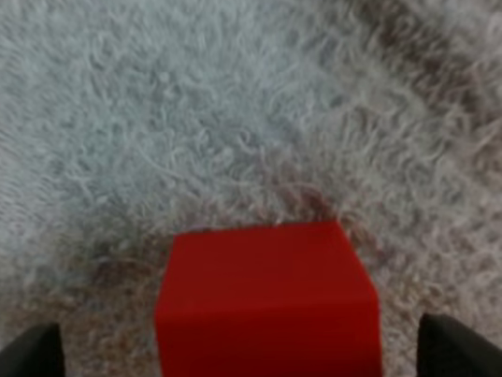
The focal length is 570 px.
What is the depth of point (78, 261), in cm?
13.9
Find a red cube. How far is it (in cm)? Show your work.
Pixel: (268, 310)
Edge pixels: (156, 311), (378, 311)
Apparent size = 378 − 156 = 222 px
True size ≈ 3.7 cm
Depth = focal length × true size / apparent size = 570 × 3.7 / 222 = 9.5 cm
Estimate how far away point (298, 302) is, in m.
0.095
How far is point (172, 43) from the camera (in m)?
0.121
